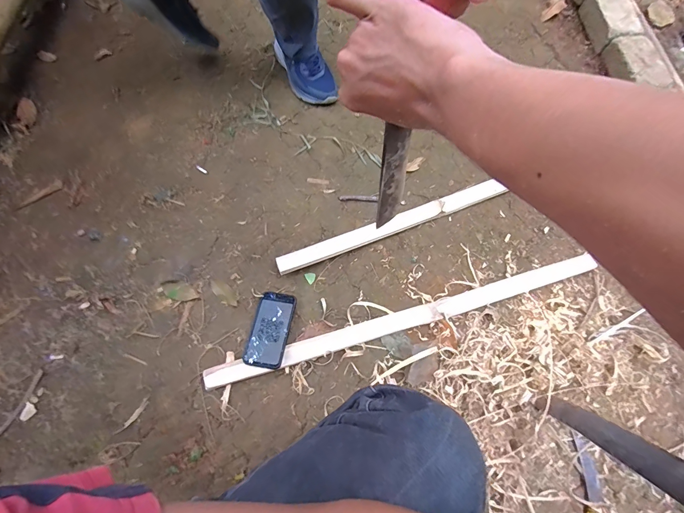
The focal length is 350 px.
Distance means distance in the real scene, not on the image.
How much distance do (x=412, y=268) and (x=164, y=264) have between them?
0.572 meters

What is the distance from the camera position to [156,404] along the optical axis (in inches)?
27.27

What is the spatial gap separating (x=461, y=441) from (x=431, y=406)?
0.038 metres

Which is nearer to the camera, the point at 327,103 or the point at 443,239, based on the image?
the point at 443,239

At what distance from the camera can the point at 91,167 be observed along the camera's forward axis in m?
0.913

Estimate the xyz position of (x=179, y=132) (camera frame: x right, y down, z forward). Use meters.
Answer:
(-0.446, -0.341, 0.955)

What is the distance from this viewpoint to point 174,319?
2.453 ft

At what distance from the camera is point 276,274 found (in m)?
0.800

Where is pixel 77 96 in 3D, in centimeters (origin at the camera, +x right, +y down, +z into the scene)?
(-76.0, -45.8, 100.0)

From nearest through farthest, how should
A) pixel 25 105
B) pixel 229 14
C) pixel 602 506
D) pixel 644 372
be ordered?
1. pixel 602 506
2. pixel 644 372
3. pixel 25 105
4. pixel 229 14

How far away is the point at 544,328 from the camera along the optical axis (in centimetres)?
72.9

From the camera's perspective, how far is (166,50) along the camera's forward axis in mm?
1056

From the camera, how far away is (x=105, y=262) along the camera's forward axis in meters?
0.800

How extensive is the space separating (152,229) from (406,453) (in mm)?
776

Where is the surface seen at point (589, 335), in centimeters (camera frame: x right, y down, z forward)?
(52.2, 16.8, 73.4)

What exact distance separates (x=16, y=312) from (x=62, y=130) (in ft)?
1.594

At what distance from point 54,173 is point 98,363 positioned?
55.9cm

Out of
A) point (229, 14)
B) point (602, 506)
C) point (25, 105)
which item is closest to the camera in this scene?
point (602, 506)

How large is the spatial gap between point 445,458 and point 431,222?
24.67 inches

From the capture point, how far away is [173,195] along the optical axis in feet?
2.842

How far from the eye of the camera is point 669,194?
3.63 inches

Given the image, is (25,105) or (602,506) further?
(25,105)

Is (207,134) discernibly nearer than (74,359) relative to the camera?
No
